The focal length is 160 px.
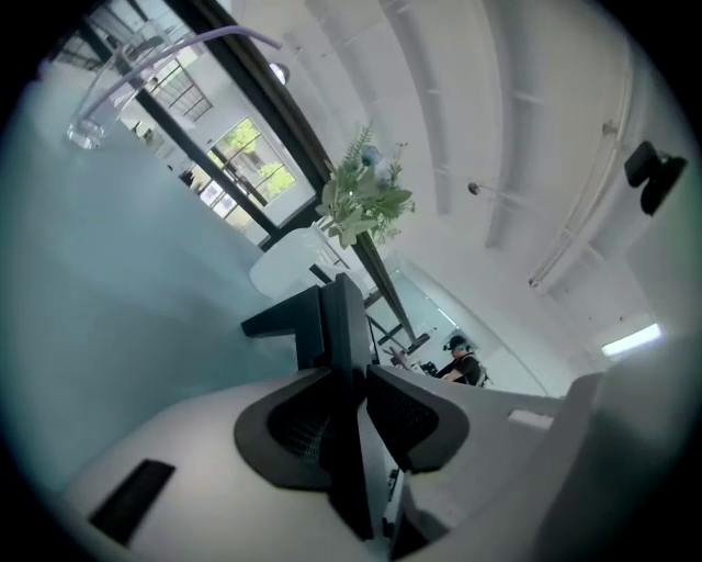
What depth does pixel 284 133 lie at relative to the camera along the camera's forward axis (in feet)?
0.91

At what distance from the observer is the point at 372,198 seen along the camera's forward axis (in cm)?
25.1

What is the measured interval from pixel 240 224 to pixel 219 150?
10.672 ft

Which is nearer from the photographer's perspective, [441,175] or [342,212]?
[342,212]

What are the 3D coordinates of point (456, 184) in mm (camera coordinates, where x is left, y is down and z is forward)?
(-2198, -1991, 2802)

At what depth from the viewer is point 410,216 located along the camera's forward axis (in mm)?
4288

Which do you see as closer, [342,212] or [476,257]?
[342,212]

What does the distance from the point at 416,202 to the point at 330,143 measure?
143.49 inches

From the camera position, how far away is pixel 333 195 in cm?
25.3

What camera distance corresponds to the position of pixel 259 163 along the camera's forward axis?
17.979ft

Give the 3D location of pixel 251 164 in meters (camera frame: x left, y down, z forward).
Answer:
(4.066, -4.821, 5.384)

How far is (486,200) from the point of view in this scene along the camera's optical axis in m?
2.38

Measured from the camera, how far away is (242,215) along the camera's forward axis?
20.560 ft

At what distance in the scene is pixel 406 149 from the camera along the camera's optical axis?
3164mm

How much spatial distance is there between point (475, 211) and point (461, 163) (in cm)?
102.4

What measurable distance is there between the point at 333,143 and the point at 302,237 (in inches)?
252.72

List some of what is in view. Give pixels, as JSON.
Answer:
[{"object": "handset", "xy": [342, 328]}]

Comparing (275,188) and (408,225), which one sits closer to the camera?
(408,225)
